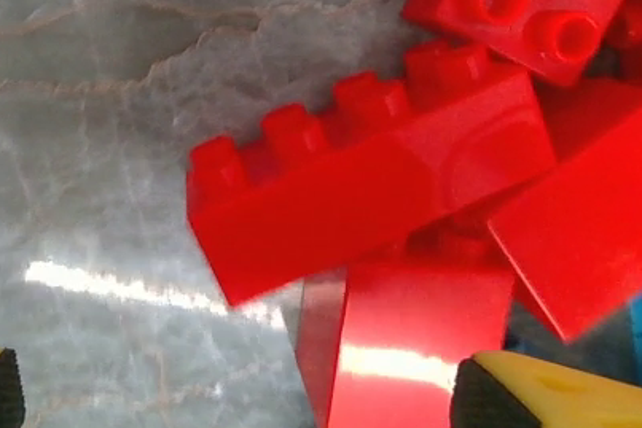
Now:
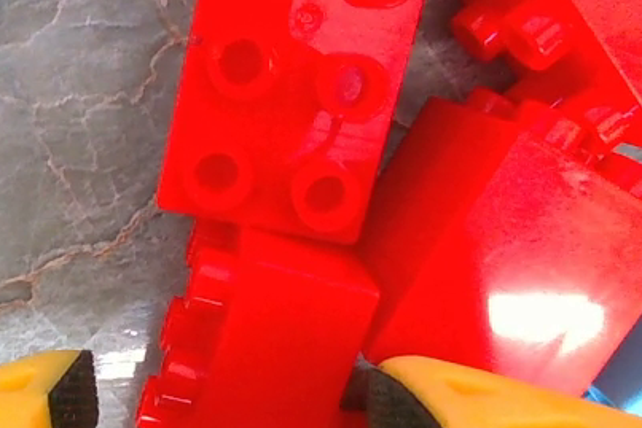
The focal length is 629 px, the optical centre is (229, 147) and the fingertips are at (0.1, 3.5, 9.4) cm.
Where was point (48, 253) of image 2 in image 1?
out of view
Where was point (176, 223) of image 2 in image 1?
[394, 13]
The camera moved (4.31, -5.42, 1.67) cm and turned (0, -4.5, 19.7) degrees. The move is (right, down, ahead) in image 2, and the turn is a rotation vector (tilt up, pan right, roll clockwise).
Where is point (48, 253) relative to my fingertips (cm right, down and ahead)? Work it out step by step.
In image 1: out of view, so can't triangulate
Depth ≈ 11.2 cm
Right of the camera = (x - centre x) × depth / focal length = (48 - 229) × 11.2 / 629 = -3.2 cm
Down from the camera = (y - centre y) × depth / focal length = (253 - 147) × 11.2 / 629 = 1.9 cm
From the fingertips = (right, down, depth) - fingertips = (-3.2, 1.9, 11.2) - (0.1, 3.5, 9.4) = (-3.3, -1.6, 1.8) cm
Between the fingers? no
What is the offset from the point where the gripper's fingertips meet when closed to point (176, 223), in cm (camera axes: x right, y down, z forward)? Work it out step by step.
In image 1: (394, 13)
Lens distortion: small
Without the rotation = (394, 13) rotated by (0, 4.5, -19.7) degrees = (390, -47)
Shift in y = -47 - 223 = -270 px
Pixels from centre = -47 - 147 = -194 px
Depth = (focal length × move down - pixels from centre × move ahead) / shift = (629 × (-5.42) - (-194) × 1.67) / (-270) = (-3409.18 - (-323.98)) / (-270) = -3085.2 / (-270) = 11.4 cm
Right of the camera = (x - centre x) × depth / focal length = (176 - 229) × 11.4 / 629 = -1.0 cm
Down from the camera = (y - centre y) × depth / focal length = (223 - 147) × 11.4 / 629 = 1.4 cm
From the fingertips = (right, down, depth) - fingertips = (-1.0, 1.4, 11.4) - (0.1, 3.5, 9.4) = (-1.1, -2.1, 2.0) cm
Between the fingers? no
